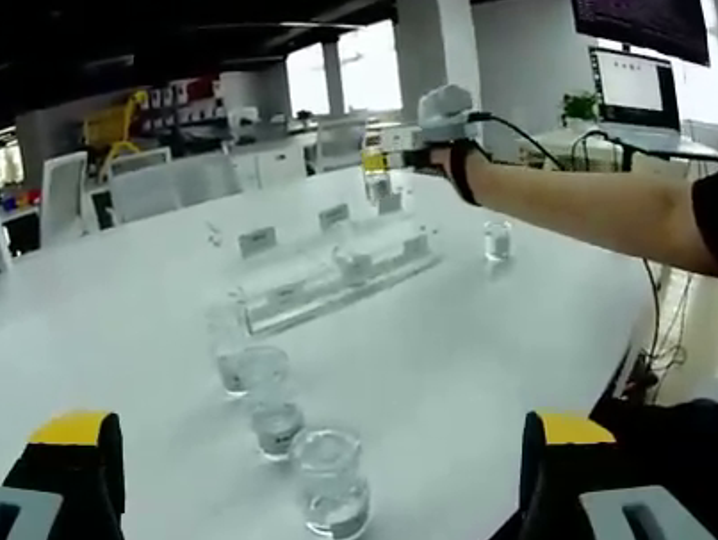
depth of the reagent rack at (x=335, y=280) - 50.7 centimeters.
deeper of the spot at pixel (x=350, y=90) and the spot at pixel (x=412, y=264) - The spot at pixel (x=350, y=90).
the spot at pixel (x=223, y=123) distance from lens - 510.8 centimeters.
estimated depth of the spot at pixel (x=337, y=123) - 287.3 centimeters.
the white table at (x=95, y=353) z-depth - 40.4 centimeters.
Euclidean the white table at (x=95, y=353)–the reagent rack at (x=335, y=280) - 34.6 centimeters.
closest to lens, the spot at pixel (x=485, y=88) or the spot at pixel (x=65, y=302) - The spot at pixel (x=65, y=302).
